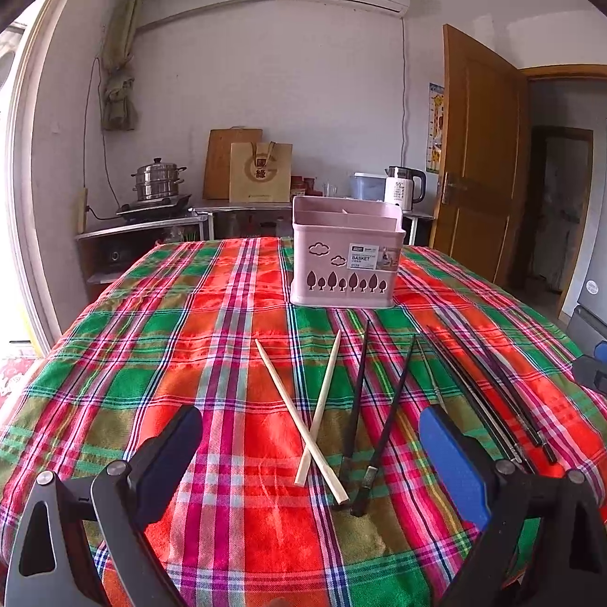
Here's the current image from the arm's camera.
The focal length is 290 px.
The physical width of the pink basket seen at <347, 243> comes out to 14 centimetres.
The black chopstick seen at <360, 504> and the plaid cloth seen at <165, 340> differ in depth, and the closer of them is the black chopstick.
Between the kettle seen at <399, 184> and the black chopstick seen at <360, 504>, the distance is 142 centimetres.
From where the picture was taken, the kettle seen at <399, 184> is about 124 centimetres away.
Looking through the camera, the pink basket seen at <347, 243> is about 35 centimetres away.
